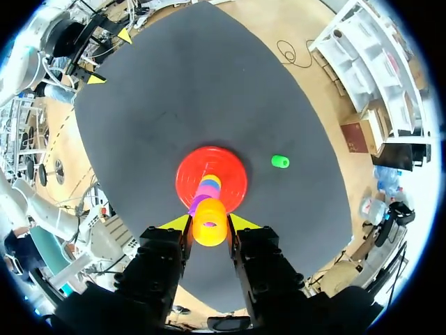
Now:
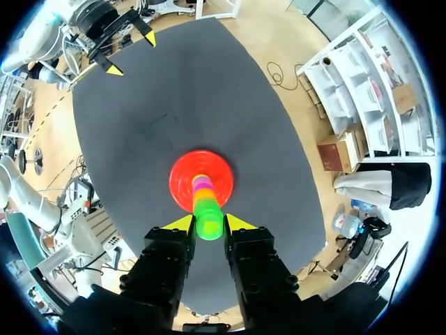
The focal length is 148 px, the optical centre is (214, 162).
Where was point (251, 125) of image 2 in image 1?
[261, 111]
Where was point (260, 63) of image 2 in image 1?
[269, 43]
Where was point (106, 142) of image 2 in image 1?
[111, 149]
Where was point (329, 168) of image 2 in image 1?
[355, 149]
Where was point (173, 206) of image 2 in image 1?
[180, 207]
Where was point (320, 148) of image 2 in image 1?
[344, 128]
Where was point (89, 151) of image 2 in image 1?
[95, 161]
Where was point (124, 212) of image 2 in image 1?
[136, 217]
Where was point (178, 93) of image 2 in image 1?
[174, 86]
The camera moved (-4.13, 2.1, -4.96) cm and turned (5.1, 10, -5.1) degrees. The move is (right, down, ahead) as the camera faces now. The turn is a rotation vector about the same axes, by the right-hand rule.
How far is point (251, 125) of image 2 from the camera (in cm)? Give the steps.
Same point in image 1: (261, 111)
Lens distortion: too large to triangulate
Estimated depth ≈ 41.2 cm
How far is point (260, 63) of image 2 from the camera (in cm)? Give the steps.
Same point in image 1: (269, 43)
Lens distortion: too large to triangulate
Estimated depth ≈ 121.0 cm
